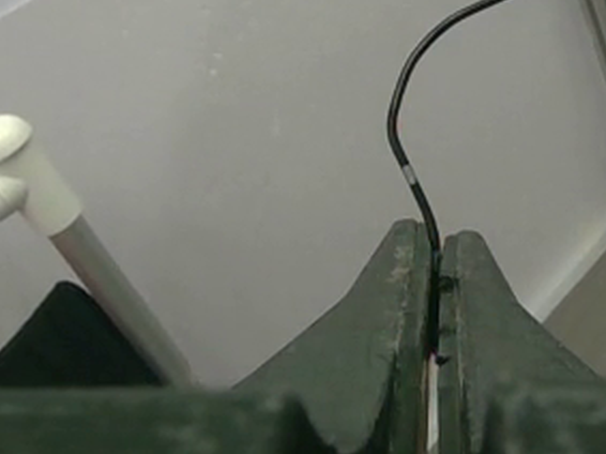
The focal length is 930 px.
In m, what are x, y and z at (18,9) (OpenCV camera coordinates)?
(-0.206, -0.161, 0.703)

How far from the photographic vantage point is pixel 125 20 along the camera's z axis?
747mm

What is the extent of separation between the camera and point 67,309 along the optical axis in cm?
63.0

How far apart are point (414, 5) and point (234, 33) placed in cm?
20.2

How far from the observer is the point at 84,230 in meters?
0.512

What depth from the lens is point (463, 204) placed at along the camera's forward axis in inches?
38.51

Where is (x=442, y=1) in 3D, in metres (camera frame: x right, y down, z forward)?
(0.142, -0.230, 0.917)

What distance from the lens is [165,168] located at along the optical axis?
78.7 centimetres

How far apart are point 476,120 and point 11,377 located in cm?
56.3

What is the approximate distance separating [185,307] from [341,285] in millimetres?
162

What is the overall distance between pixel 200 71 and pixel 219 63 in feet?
0.063

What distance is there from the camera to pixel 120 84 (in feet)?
2.478

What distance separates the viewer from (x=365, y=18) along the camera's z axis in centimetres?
86.8

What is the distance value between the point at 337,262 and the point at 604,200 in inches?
15.90

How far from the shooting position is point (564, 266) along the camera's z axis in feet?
3.570

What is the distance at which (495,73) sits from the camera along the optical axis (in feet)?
3.192

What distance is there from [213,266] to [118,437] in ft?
2.611

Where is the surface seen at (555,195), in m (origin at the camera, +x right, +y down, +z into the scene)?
(0.296, -0.036, 1.058)
